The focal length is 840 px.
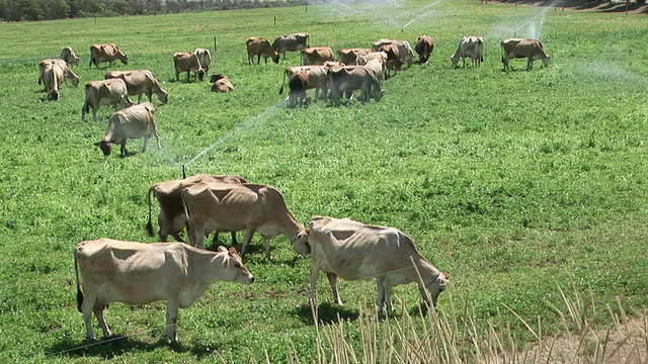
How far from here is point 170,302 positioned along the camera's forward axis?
10.2 m

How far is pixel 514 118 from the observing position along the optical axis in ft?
77.2

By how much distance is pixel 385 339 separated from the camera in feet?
12.7

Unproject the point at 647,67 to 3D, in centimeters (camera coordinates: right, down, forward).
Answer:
(1237, -439, 3200)

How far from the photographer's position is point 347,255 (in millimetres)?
11008

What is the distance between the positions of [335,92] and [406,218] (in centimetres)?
1512

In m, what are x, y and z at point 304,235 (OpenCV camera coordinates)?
(-0.31, 0.83, 13.11)

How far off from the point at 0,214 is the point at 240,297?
6.29 m

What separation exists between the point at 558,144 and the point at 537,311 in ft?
33.2

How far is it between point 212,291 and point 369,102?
17306mm

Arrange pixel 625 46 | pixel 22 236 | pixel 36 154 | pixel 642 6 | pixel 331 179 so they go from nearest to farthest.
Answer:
1. pixel 22 236
2. pixel 331 179
3. pixel 36 154
4. pixel 625 46
5. pixel 642 6

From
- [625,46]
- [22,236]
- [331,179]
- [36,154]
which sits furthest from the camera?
[625,46]

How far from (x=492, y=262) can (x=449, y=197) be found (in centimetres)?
318

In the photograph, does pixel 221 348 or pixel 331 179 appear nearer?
pixel 221 348

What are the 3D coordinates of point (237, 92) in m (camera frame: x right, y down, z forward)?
(-3.23, -3.35, 31.28)

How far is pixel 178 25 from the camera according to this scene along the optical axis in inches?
2766

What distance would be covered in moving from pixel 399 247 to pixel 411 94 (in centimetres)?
1905

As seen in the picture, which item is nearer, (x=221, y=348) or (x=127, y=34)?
(x=221, y=348)

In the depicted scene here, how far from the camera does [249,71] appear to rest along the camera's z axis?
124ft

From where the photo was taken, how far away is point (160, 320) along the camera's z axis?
10812 millimetres

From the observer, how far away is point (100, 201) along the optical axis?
16391mm

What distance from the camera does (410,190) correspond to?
53.0ft

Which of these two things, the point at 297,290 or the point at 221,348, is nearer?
the point at 221,348
